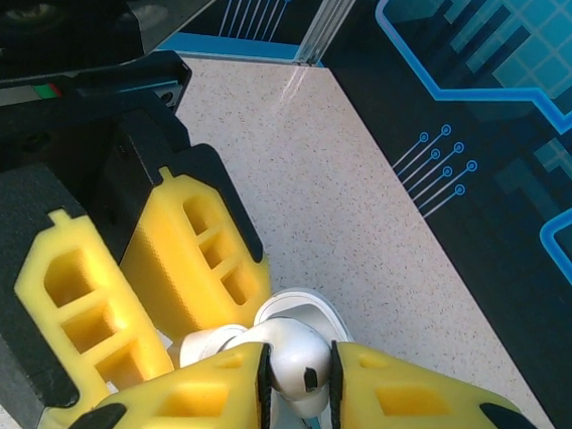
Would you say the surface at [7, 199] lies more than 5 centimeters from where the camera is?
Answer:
yes
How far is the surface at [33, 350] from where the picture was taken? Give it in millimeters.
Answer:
75 millimeters from the camera.
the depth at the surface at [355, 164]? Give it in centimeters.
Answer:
Depth: 69.0 centimeters.
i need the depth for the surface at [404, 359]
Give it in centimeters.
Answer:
I'd say 51.3 centimeters.
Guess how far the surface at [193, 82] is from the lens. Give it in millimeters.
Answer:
Approximately 628 millimeters.
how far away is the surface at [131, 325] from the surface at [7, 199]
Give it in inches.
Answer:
~1.4 inches
